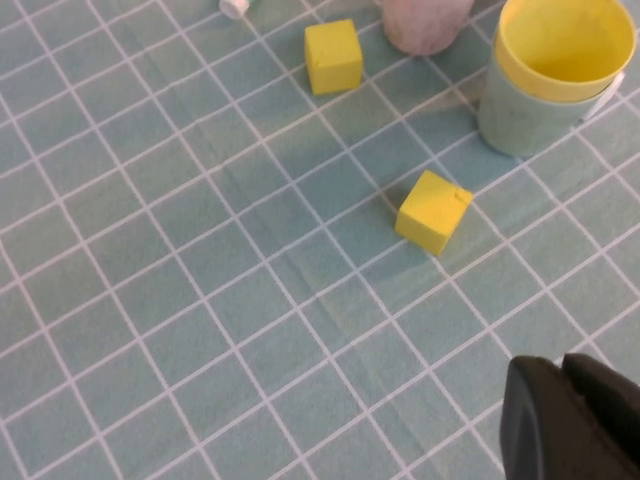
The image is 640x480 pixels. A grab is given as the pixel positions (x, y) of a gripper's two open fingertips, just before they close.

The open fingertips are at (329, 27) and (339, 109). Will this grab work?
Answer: Yes

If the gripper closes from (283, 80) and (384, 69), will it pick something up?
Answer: Yes

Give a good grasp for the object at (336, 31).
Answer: [[294, 75], [370, 60]]

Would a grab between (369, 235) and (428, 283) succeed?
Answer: No

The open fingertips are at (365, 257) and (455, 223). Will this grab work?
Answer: No

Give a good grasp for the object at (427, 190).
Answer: [[392, 199], [468, 241]]

